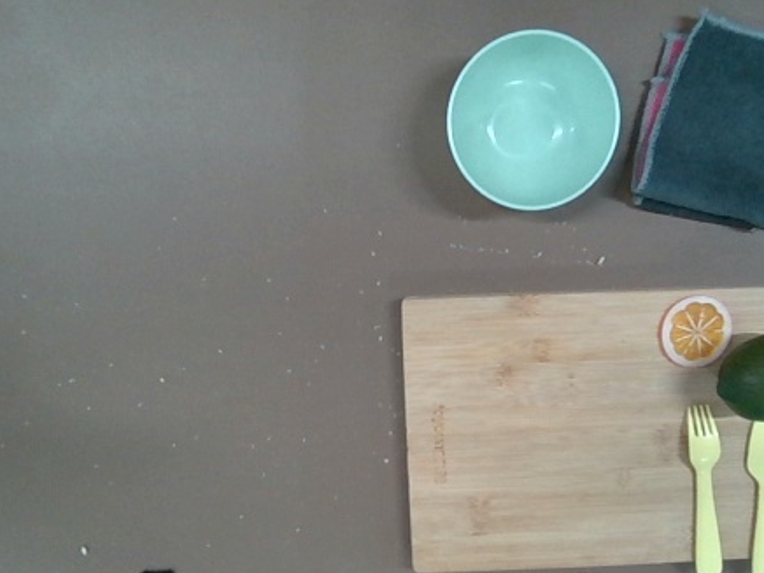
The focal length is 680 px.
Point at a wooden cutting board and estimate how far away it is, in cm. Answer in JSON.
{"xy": [547, 402], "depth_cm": 55.1}
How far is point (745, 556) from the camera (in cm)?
58.5
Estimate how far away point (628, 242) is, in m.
0.539
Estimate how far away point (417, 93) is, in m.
0.514
